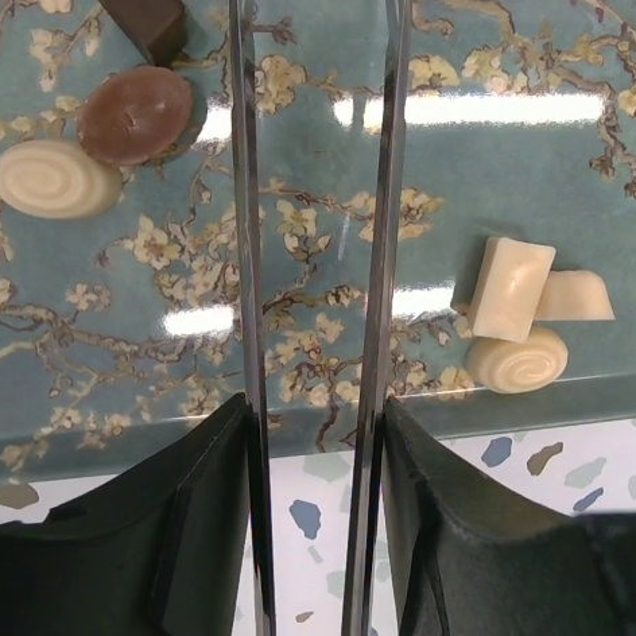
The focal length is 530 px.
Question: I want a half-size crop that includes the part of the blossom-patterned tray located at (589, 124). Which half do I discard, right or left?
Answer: left

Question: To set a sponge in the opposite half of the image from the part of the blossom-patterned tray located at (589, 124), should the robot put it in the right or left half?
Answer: left

